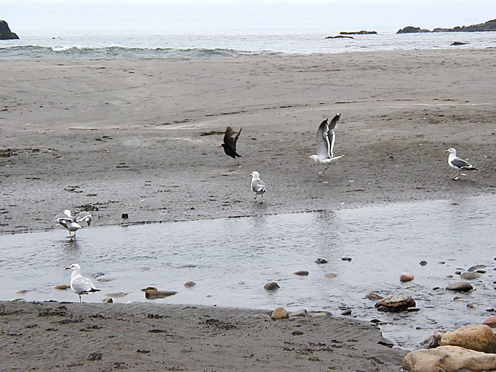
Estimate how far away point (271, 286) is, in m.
11.461
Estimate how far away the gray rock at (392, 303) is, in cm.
1035.2
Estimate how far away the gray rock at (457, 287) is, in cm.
1124.2
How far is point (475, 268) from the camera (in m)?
12.430
